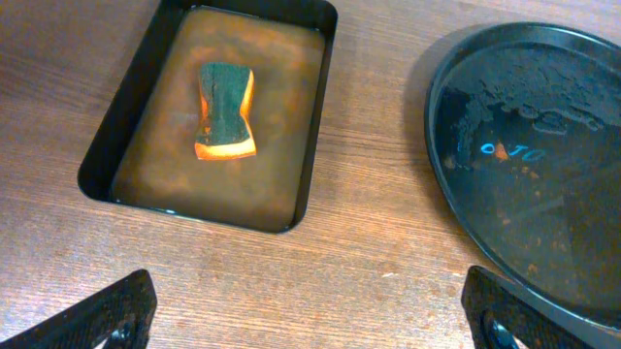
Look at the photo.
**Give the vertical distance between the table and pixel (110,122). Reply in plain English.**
Measured up from the table, pixel (110,122) is at 3.7 centimeters.

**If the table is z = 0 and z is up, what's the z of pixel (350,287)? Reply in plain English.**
Relative to the table, the height of pixel (350,287) is 0.0 centimeters.

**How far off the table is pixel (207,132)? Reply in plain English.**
Relative to the table, the height of pixel (207,132) is 2.8 centimeters.

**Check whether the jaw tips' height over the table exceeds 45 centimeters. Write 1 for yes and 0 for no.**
0

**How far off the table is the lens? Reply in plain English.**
The lens's height over the table is 29.1 centimeters.

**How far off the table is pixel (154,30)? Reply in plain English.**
Pixel (154,30) is 3.5 centimeters above the table.

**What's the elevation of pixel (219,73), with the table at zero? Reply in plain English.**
Relative to the table, the height of pixel (219,73) is 3.1 centimeters.

